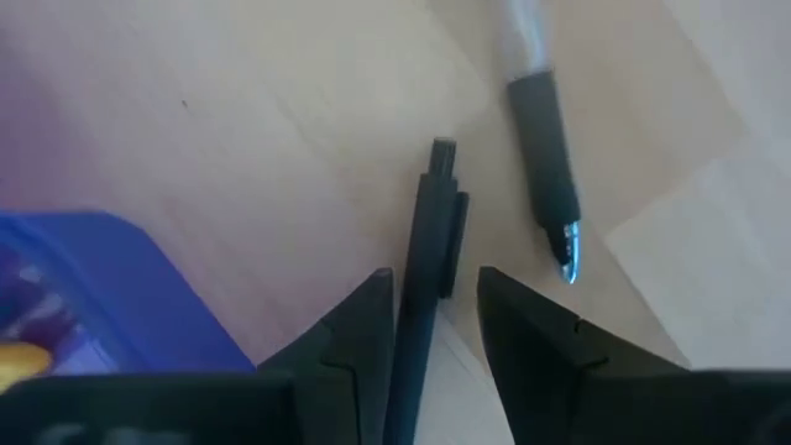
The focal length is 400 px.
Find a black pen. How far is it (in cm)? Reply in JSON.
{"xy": [425, 235], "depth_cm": 10.4}
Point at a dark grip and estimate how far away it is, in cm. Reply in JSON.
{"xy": [541, 147], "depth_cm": 10.0}
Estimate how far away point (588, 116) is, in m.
0.103
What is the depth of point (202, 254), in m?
0.110
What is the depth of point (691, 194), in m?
0.105
